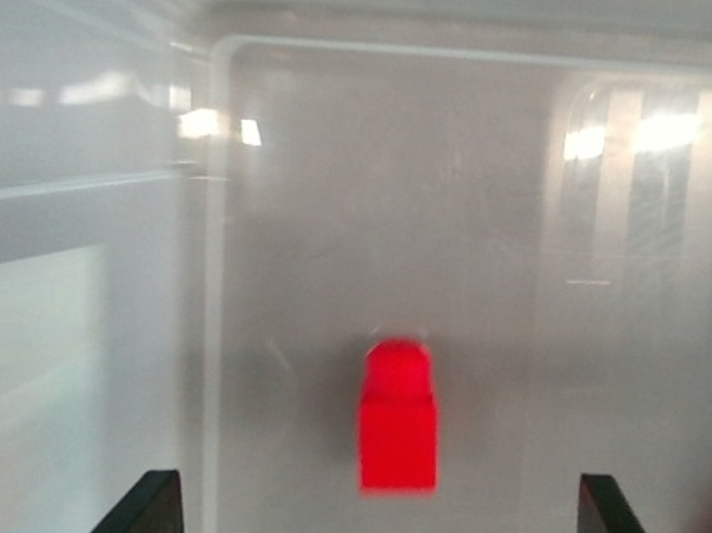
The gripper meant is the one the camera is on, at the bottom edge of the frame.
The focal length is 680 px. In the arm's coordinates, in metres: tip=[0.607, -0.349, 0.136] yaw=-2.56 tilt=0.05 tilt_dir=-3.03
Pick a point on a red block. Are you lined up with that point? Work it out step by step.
Red block: pixel (400, 417)
Where the gripper would land: (385, 386)
Offset right in the image ≈ 0.005 m
Offset up in the image ≈ -0.011 m
Image right, in the arm's axes = (cos(yaw), sin(yaw)) = (cos(-2.56), sin(-2.56)) = (-0.836, -0.549)
Image up, in the arm's axes = (-sin(yaw), cos(yaw)) = (0.549, -0.836)
Move = offset right × image right + offset up × image up = 0.005 × (-0.836, -0.549) + (-0.011) × (0.549, -0.836) = (-0.010, 0.006) m
Target = tip + move = (0.607, -0.349) + (-0.010, 0.006) = (0.597, -0.343) m
Distance to move = √((-0.010)² + 0.006²) = 0.012 m
Lined up (within 0.02 m)? 0.012 < 0.02, so yes
